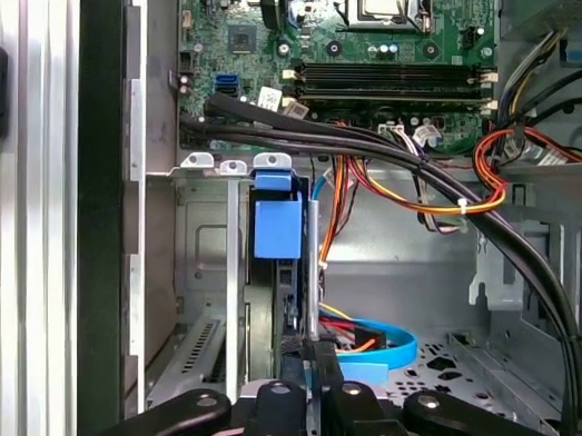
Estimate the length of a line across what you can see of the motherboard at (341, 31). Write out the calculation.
Actual size ≈ 24.4 cm
Opposite edges: (180, 30), (495, 33)
Size in the image = √((495 − 180)² + (33 − 30)²) = 315 px
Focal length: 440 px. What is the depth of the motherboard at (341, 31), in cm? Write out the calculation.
Depth = focal length × actual size / size in the image = 440 × 24.4 / 315 = 34.1 cm
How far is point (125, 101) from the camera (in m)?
0.186
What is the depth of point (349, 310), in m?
0.356
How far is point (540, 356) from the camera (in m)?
0.278
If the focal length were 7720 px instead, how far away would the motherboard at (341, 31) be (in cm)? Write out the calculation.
Depth = focal length × actual size / size in the image = 7720 × 24.4 / 315 = 598.0 cm
